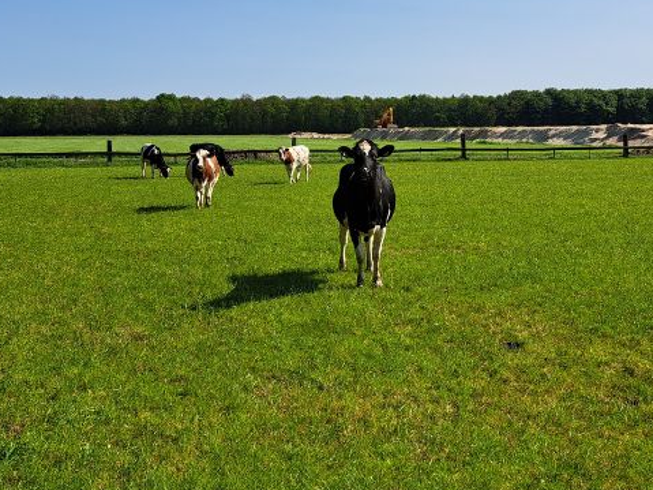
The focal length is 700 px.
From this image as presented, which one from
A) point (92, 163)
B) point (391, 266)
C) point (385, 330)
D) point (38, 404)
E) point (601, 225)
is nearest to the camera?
point (38, 404)

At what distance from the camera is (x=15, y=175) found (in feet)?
106

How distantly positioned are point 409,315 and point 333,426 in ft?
9.87

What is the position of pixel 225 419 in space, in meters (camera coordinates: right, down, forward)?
(-0.79, 1.40, 5.98)

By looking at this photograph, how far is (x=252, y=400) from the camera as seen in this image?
20.8 ft

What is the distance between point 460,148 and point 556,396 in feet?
125

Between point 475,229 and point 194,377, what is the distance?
8.92m

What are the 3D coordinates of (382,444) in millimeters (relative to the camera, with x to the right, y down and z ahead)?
(438, 1476, 5382)

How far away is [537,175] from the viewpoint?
28.1 metres

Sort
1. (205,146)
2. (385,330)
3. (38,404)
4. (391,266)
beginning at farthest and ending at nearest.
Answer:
(205,146) > (391,266) > (385,330) > (38,404)

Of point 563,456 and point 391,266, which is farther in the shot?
point 391,266

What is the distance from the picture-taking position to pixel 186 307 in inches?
366

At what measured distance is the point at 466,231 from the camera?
567 inches

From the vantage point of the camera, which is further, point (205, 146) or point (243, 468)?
point (205, 146)

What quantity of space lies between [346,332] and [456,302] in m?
1.80

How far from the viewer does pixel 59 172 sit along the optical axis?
33229 mm

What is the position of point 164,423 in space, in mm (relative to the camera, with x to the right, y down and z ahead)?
(-1275, 1412, 5968)

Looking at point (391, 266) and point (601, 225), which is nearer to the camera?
point (391, 266)

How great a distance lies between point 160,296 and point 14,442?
13.8 ft

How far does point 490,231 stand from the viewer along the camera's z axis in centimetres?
1430

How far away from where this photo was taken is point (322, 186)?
25.2 metres

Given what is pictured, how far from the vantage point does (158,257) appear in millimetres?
12595

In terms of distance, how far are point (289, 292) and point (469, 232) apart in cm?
566
